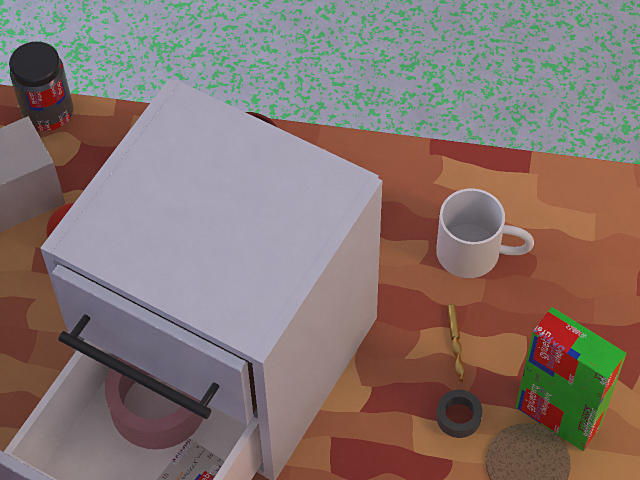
(1) Work out how far the mug seen at <475, 233> is from the camera's viewpoint. [centimeters] Reply in plain English.
Solution: About 187 cm from the camera.
(2) What distance separates the jar seen at <41, 85> from the camera? [centimeters] Reply in plain English.
Solution: Its depth is about 187 cm.
(3) How far is the surface at <64, 82> from where the picture was taken? [centimeters] Reply in plain English.
Solution: Looks like 191 cm.
(4) What's the distance from my viewpoint to the surface at <44, 284>? [centimeters] Reply in plain English.
Solution: Estimated at 185 cm.
(5) Farther one, the surface at <241, 86> or the surface at <266, 214>? Reply in plain English.
Solution: The surface at <241, 86> sits farther back.
(6) Of the surface at <154, 52> and the surface at <389, 232>, which one is farther from the camera? Reply in plain English.
Solution: It's the surface at <154, 52>.
(7) Give the depth of the surface at <40, 227> relative to the camera. [centimeters] Reply in plain English.
Solution: The depth is 189 cm.
